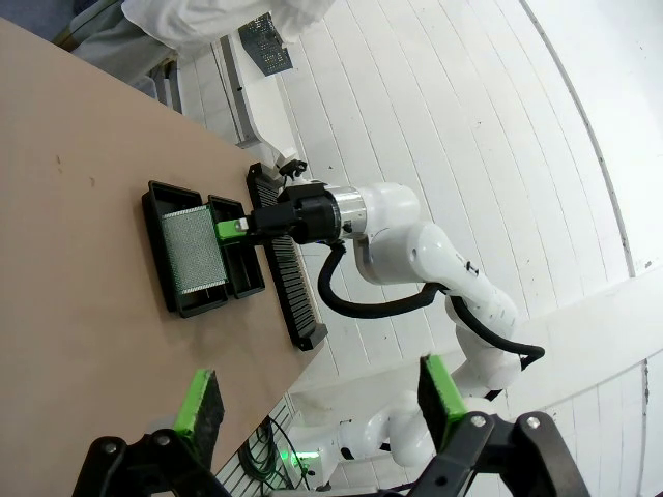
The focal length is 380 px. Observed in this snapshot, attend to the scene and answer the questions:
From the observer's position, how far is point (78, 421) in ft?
0.875

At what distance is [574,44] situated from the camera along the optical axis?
1.779 metres

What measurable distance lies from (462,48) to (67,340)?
2.401m

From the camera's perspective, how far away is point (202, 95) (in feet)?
7.718

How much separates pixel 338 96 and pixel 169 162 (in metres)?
1.815

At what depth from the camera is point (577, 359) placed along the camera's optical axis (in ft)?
5.564

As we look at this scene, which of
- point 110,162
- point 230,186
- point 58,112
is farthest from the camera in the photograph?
point 230,186

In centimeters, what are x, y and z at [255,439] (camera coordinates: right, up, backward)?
(-18.0, -44.9, -81.9)

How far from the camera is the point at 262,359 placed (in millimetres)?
700

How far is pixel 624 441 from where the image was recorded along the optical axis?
164.2 centimetres

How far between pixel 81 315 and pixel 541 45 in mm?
2598

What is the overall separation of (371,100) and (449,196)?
2.409 feet

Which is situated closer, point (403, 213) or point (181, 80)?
point (403, 213)

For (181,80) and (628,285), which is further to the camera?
(181,80)

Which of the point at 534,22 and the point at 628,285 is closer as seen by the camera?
the point at 628,285

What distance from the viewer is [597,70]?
5.726 ft

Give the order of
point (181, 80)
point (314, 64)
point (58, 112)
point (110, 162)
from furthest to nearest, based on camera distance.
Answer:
1. point (181, 80)
2. point (314, 64)
3. point (110, 162)
4. point (58, 112)

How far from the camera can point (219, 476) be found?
64.7 centimetres

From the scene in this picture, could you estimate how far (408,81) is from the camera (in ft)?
6.750

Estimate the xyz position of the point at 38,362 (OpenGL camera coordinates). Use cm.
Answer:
(-25.6, -9.6, -24.9)

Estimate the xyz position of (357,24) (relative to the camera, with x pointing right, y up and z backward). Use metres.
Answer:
(0.183, 1.496, -2.129)

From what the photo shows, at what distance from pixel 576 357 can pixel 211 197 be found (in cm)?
201.2

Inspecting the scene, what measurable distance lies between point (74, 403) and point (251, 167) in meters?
0.730
